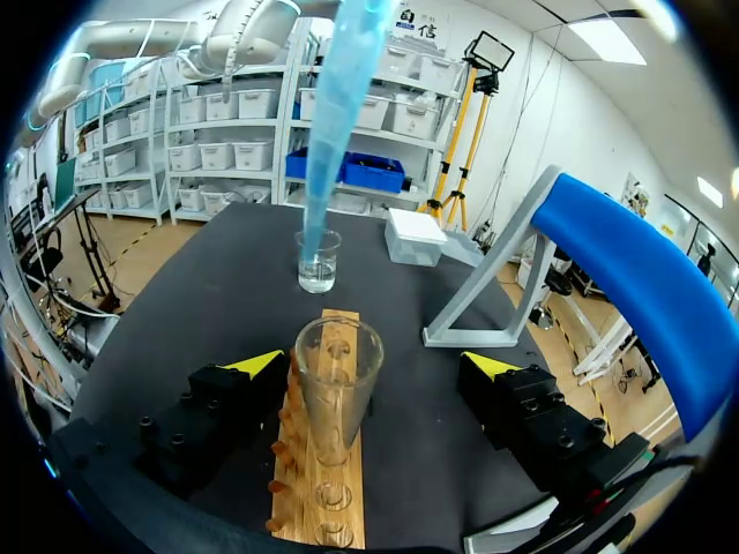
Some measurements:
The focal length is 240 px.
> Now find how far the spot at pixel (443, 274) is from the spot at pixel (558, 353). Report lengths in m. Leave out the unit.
1.65
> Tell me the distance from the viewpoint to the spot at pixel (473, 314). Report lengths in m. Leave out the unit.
0.39
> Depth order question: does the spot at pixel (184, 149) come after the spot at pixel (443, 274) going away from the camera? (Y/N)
Y
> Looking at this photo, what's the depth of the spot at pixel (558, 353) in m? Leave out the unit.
1.37
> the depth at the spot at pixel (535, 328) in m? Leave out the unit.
1.59
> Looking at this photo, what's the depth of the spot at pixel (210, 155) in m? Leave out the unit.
1.47
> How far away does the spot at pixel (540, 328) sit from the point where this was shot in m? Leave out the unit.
1.59
